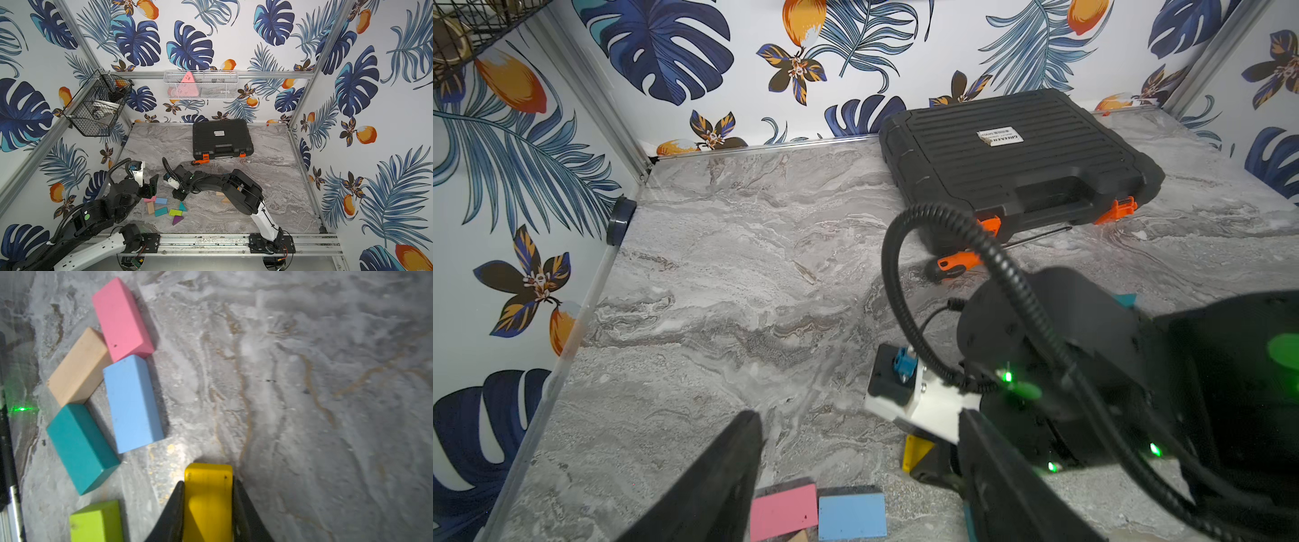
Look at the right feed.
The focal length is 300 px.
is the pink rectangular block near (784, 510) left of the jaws Yes.
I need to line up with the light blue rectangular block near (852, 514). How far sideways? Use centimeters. I'd say 0.7cm to the left.
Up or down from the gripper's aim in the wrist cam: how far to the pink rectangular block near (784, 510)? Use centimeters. 23.2cm down in the wrist view.
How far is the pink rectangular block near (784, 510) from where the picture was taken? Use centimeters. The camera is 27.7cm from the pink rectangular block near (784, 510).
